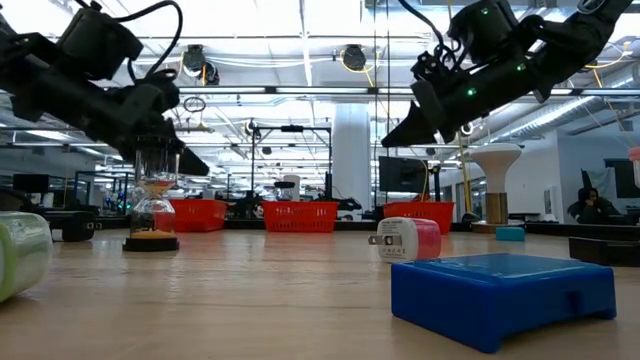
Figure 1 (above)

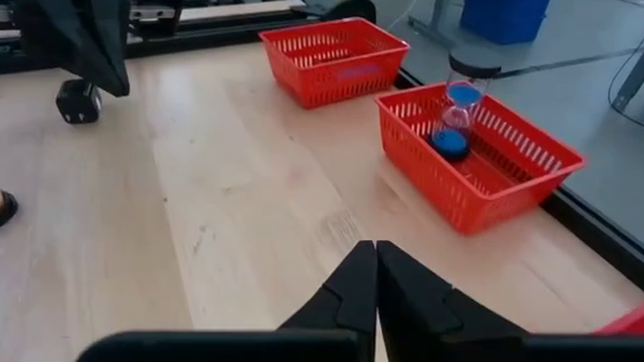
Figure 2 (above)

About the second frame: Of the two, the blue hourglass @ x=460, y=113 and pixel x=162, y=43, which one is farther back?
Pixel x=162, y=43.

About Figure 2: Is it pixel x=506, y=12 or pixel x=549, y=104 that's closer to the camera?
Pixel x=549, y=104.

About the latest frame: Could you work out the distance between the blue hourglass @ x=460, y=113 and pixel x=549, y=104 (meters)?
Roughly 2.206m.

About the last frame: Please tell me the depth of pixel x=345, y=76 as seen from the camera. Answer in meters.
Roughly 0.424m.

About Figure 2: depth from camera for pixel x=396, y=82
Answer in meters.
Roughly 0.476m.

